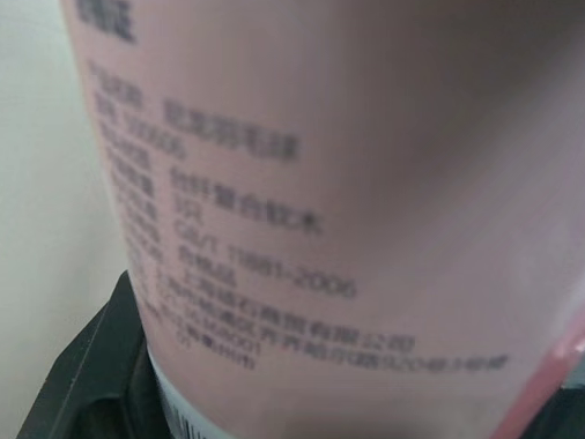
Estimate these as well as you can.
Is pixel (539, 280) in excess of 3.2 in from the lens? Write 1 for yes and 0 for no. 0
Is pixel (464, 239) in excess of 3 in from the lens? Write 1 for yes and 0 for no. 0
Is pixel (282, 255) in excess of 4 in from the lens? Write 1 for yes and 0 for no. 0
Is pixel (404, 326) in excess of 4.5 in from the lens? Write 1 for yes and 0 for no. 0
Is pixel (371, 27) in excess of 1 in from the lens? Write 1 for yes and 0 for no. 1
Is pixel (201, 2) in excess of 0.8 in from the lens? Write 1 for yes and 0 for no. 1
